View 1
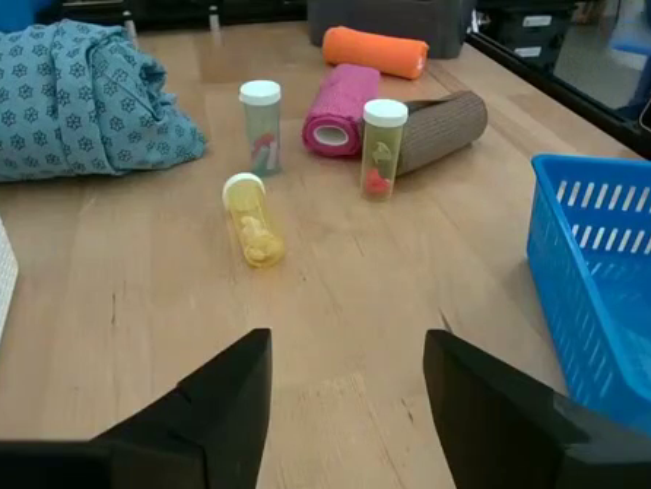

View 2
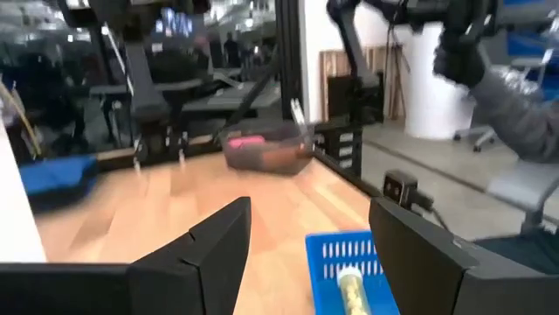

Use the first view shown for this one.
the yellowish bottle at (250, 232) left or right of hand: left
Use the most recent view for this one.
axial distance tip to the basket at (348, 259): 18.4 cm
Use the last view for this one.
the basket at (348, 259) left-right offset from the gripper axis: 7.0 cm right
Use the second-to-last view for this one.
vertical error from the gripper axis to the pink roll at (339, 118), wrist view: 3.8 cm up
